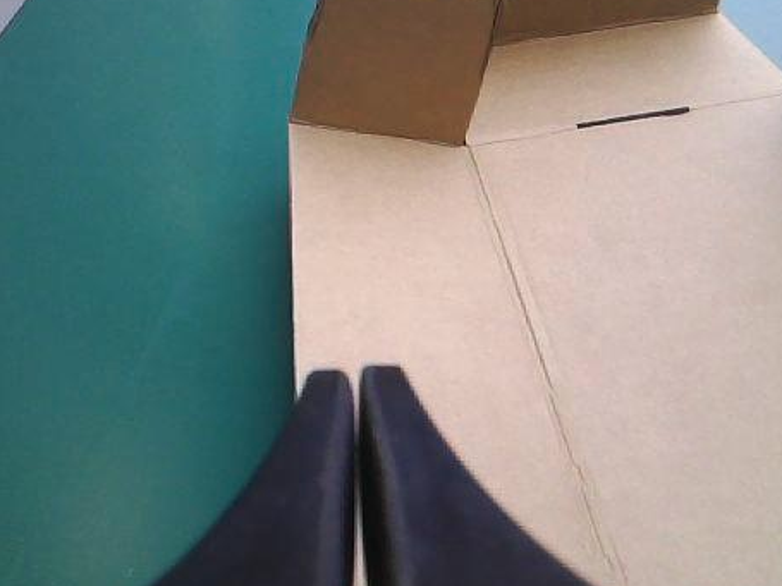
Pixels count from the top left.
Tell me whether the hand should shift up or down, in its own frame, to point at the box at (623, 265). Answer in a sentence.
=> In the gripper's own frame, the vertical direction toward the box at (623, 265) is down.
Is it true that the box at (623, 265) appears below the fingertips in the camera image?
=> Nope.
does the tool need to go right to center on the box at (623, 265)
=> Yep
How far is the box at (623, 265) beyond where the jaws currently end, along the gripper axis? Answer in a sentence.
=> Along the gripper's pointing direction, the box at (623, 265) lies ahead of the fingertips by 21.6cm.
